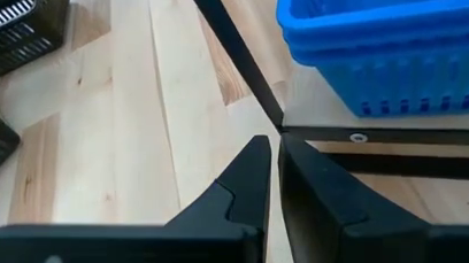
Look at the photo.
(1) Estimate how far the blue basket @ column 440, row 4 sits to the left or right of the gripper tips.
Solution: 45 mm right, approximately.
